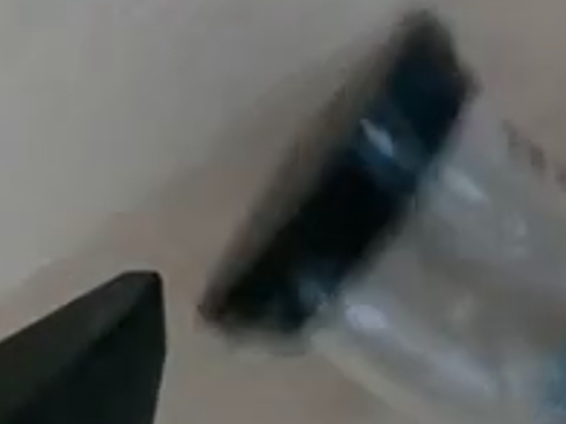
(1) What is the direct line distance between the spot at (x=523, y=143) and the spot at (x=15, y=387) (centimeters)? Return JSON.
Solution: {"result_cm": 8.4}
(2) Which is the closer of the two, the spot at (x=367, y=373) or the spot at (x=326, y=251)? Return JSON.
Solution: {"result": "spot at (x=326, y=251)"}
(3) Depth check: which is nearer the camera, the spot at (x=338, y=225) or the spot at (x=523, y=143)? Return JSON.
Solution: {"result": "spot at (x=338, y=225)"}
(4) Report the point-to-point distance between the spot at (x=367, y=373) and the spot at (x=326, y=251). (Unit: centimeters) Return JSON.
Solution: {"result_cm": 4.2}
